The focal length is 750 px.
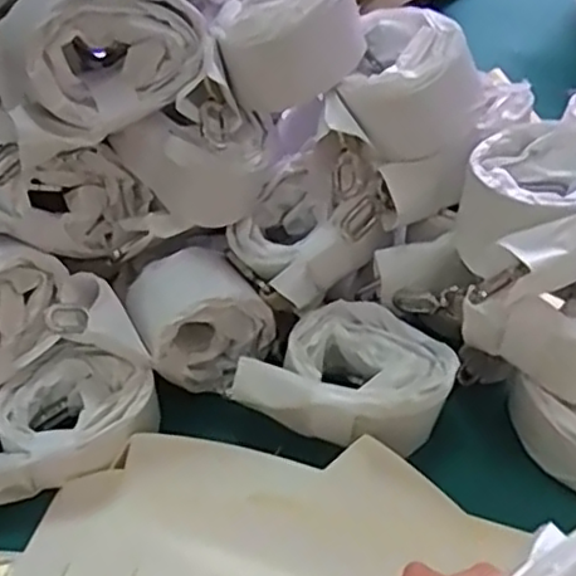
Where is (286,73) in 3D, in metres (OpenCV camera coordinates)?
(-0.002, -0.114, 0.398)

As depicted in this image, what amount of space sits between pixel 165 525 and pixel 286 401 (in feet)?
0.299

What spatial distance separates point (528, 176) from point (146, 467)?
0.261 m

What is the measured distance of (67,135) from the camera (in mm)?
366

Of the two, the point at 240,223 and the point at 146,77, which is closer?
the point at 146,77

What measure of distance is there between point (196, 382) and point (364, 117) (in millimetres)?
181

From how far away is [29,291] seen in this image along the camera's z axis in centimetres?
39.9

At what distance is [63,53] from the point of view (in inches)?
13.95

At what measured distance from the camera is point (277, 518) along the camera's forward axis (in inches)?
15.52

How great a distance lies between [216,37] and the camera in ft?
1.268

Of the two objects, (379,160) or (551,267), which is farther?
(379,160)

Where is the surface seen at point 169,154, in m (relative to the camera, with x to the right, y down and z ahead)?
(-0.064, -0.072, 0.399)

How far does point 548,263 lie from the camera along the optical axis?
36.7 cm

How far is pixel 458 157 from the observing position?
413 millimetres

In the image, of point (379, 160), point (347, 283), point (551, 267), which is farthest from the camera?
point (347, 283)

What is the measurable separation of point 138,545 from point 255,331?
138mm

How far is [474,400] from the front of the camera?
475 millimetres

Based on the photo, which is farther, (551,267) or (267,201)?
(267,201)

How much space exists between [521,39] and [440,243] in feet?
1.770

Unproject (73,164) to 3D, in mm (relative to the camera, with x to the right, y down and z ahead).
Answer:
(-122, -70, 416)

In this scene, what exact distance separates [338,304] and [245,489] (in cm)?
12.2

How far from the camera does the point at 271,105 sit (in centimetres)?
41.6

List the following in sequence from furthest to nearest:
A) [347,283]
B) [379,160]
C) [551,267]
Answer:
[347,283] > [379,160] > [551,267]
